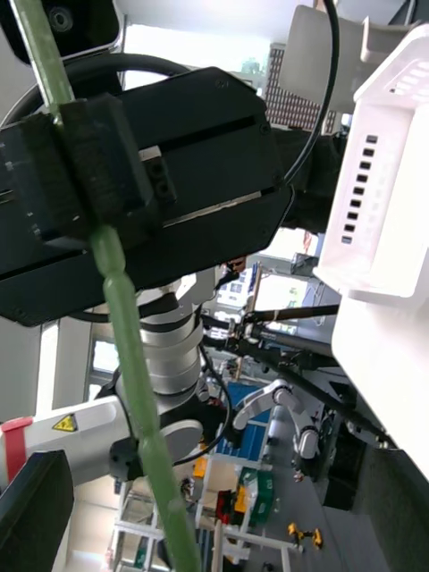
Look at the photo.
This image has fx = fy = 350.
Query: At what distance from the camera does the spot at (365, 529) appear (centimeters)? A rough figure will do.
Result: 197 centimeters
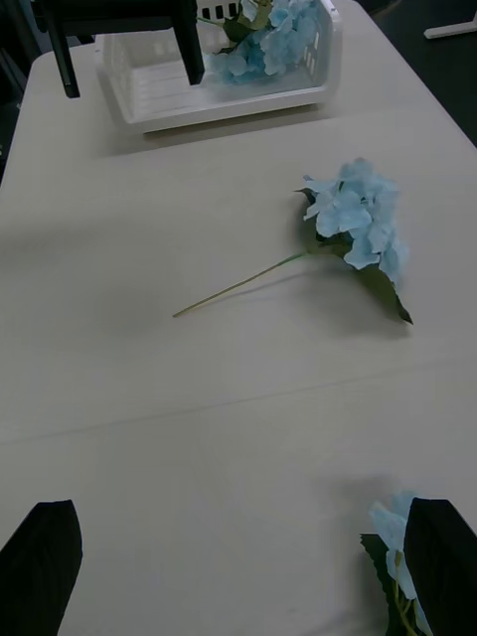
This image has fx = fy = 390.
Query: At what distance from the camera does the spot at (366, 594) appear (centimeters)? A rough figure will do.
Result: 30 centimeters
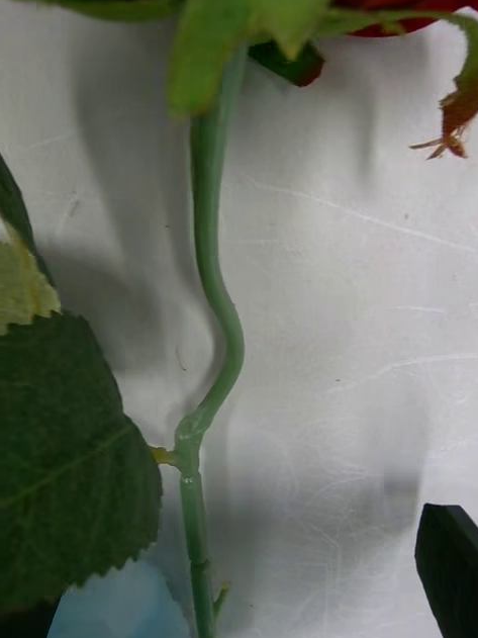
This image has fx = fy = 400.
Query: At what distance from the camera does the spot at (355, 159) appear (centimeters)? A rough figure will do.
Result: 8 centimeters
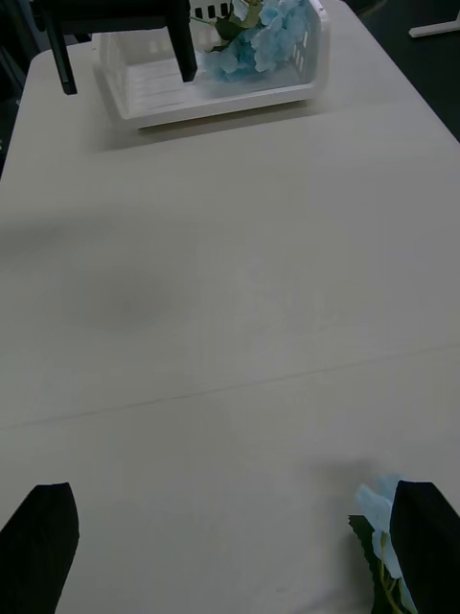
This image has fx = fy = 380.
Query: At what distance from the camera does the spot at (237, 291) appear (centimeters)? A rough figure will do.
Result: 46 centimeters
